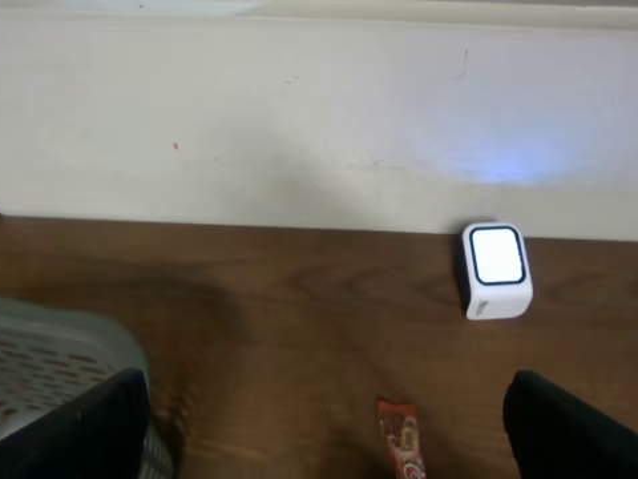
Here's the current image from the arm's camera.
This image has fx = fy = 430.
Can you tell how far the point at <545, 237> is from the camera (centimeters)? 72.4 cm
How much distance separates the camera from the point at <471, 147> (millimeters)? 574 mm
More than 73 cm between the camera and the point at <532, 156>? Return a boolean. false
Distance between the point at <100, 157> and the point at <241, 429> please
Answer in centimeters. 43.0 cm
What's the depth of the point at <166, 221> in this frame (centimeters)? 74.5 cm
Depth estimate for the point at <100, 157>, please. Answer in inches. 24.8 in
